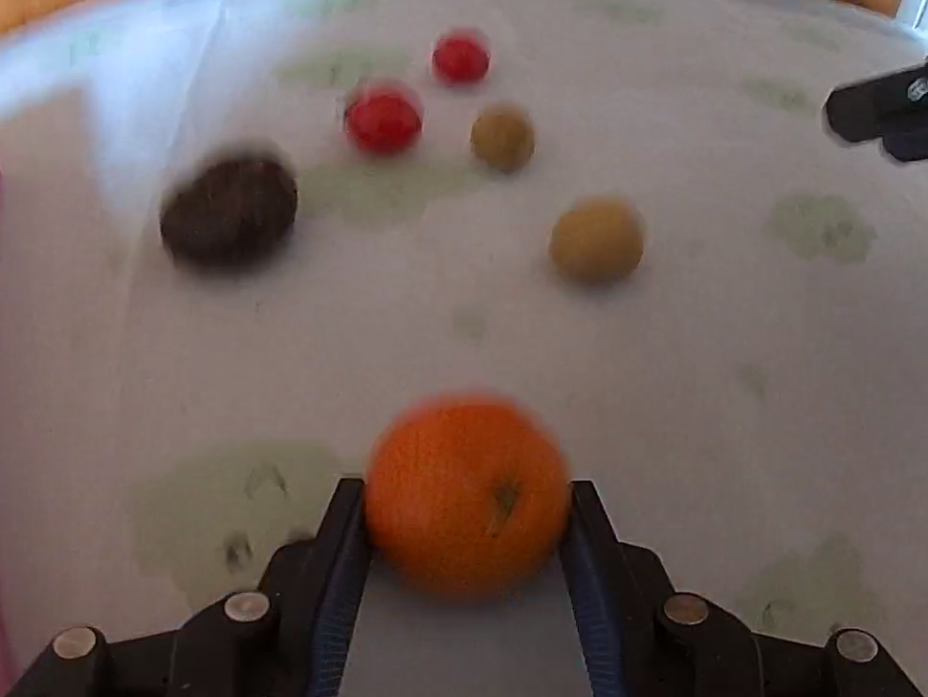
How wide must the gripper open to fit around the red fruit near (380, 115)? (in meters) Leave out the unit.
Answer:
0.028
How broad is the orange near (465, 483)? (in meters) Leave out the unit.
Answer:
0.037
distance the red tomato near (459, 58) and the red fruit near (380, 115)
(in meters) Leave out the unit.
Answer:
0.062
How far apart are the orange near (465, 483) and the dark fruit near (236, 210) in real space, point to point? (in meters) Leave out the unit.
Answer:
0.105
